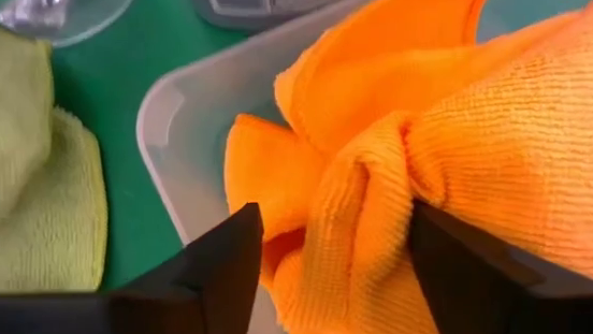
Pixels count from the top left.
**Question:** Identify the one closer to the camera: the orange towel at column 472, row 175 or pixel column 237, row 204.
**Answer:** That's the orange towel at column 472, row 175.

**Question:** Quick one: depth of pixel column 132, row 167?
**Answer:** 17.4 cm from the camera.

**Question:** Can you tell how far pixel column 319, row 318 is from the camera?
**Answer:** About 10.9 cm.

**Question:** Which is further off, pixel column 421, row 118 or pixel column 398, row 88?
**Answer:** Pixel column 398, row 88 lies farther out.

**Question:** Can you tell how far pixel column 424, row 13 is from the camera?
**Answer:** Estimated at 12.1 cm.

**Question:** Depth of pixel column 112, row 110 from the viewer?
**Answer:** Around 17.5 cm.

